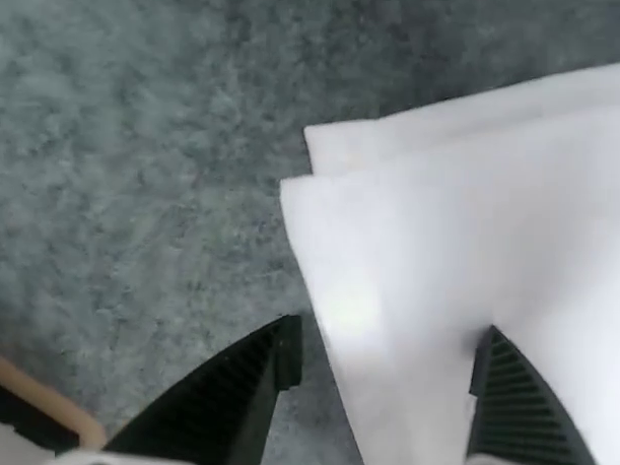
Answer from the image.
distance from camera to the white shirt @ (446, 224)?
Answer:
approx. 117 mm
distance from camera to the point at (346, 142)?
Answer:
approx. 109 mm
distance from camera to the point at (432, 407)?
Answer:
approx. 145 mm
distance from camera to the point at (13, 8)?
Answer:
approx. 100 mm
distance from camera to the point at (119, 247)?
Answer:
approx. 127 mm
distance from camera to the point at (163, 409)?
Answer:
approx. 88 mm
